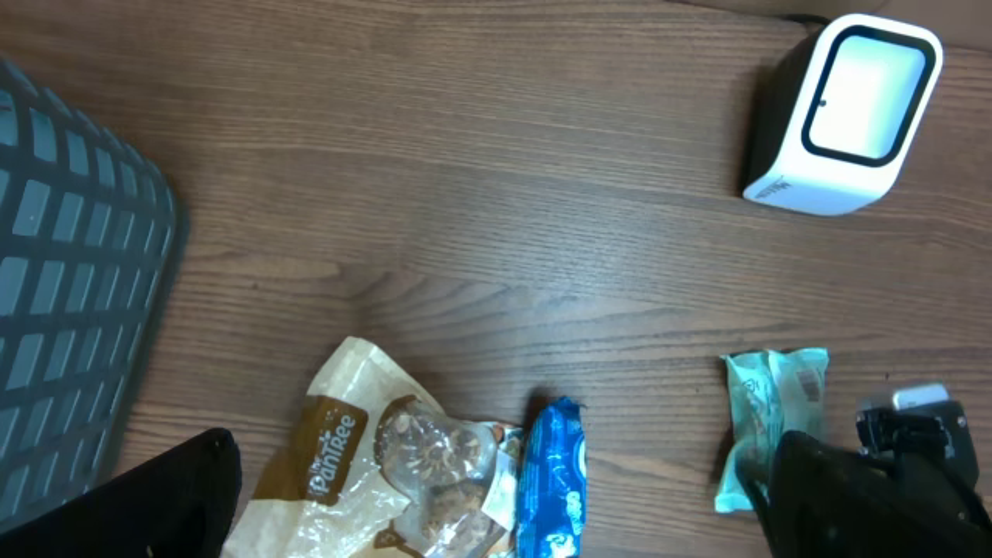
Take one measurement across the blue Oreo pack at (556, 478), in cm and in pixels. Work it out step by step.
Physical size: about 4.4 cm
Opposite edges: (521, 478), (585, 478)
Size in pixels = 585 - 521 = 64 px
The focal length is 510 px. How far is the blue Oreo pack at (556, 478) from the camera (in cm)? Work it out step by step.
Depth = focal length * physical size / size in pixels = 510 * 4.4 / 64 = 35.1 cm
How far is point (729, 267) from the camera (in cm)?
40.9
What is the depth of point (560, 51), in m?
0.412
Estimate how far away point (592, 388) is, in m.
0.398
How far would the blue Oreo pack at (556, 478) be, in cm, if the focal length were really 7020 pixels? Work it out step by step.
Depth = focal length * physical size / size in pixels = 7020 * 4.4 / 64 = 482.6 cm
